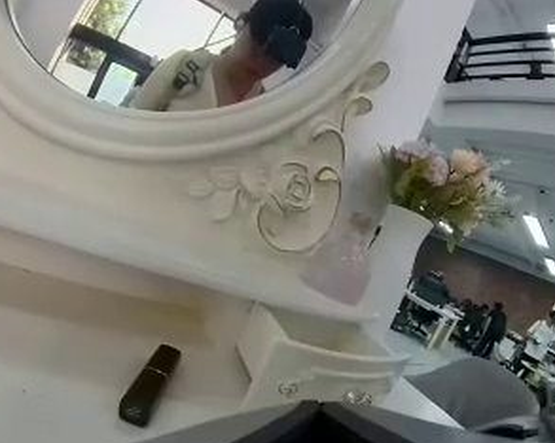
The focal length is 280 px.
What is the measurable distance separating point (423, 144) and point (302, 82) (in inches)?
6.73

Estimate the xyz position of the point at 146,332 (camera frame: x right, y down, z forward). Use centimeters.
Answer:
(-13.1, 10.5, 26.0)

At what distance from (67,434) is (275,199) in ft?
0.975

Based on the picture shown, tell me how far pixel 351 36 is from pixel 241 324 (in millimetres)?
387

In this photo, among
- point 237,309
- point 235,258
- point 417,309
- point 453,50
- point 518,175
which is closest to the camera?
point 237,309

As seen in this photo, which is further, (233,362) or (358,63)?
(358,63)

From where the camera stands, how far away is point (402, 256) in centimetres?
39.6

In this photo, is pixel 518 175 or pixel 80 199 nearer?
pixel 80 199

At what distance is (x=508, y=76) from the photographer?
2269 mm

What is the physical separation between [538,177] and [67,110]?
3727 millimetres

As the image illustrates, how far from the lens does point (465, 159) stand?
1.161 ft

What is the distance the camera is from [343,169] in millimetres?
403

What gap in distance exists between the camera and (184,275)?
220 millimetres

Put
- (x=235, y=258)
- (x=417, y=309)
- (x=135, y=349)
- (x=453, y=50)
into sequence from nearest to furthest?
1. (x=135, y=349)
2. (x=235, y=258)
3. (x=453, y=50)
4. (x=417, y=309)

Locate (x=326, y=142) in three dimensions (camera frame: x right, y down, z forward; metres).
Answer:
(0.065, -0.107, 0.381)

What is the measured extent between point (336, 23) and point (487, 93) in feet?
8.826

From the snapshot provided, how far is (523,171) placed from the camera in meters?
2.498

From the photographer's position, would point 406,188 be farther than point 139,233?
Yes

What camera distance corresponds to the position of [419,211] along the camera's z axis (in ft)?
1.277

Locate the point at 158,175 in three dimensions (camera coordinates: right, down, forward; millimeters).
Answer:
(-130, -52, 308)

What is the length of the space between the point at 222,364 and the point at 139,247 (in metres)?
0.137

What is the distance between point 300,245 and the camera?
396mm

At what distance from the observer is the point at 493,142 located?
2.304 metres
